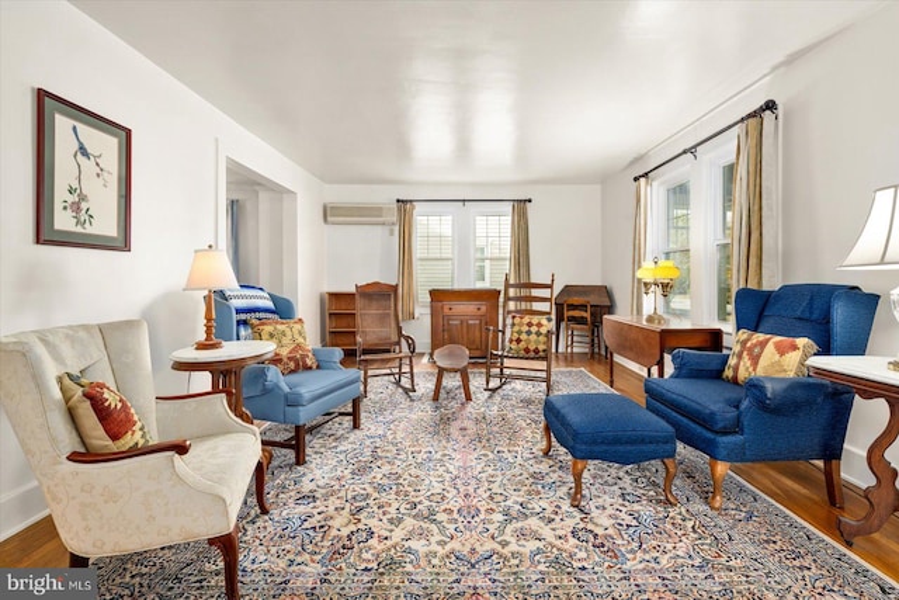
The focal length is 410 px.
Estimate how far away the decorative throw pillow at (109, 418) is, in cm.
130.1
